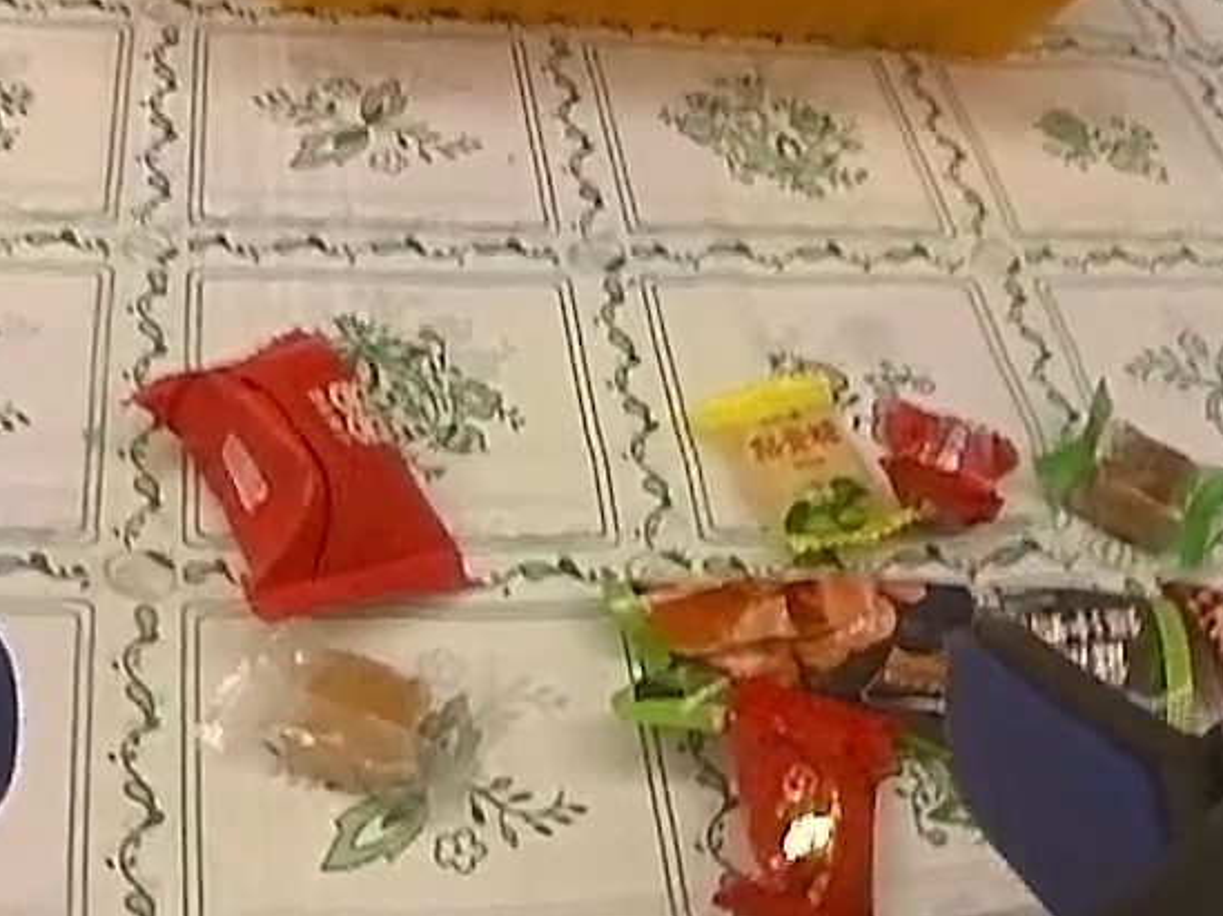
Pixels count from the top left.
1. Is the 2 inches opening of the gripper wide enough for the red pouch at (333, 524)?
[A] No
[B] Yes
B
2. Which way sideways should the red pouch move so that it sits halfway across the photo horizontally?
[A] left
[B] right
B
